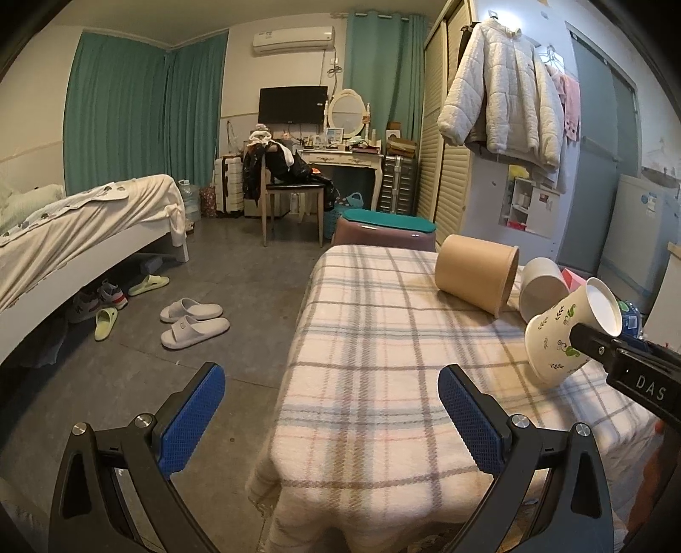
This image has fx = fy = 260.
Check whether the distance from the camera to pixel (417, 416) is below 20 centimetres. (yes/no) -> yes
Of pixel (216, 502) and pixel (482, 321), which is a longer way from the camera? -> Probably pixel (216, 502).
How far away from the viewer does pixel (199, 172) sit (centimeters)? -> 272.2 centimetres.
How far off is pixel (328, 227) from whoever took this picture (centimeters)? -> Maybe 192.2 centimetres.
Verify: pixel (258, 339) has smaller depth from the camera than pixel (268, 454). (yes/no) -> no
Measure the straight-line distance from pixel (199, 172) to pixel (328, 227). In centimeters, please. -> About 205.1 centimetres.
How far from pixel (482, 321) is pixel (216, 502) (centimeters)? -> Somewhere around 65.4 centimetres.
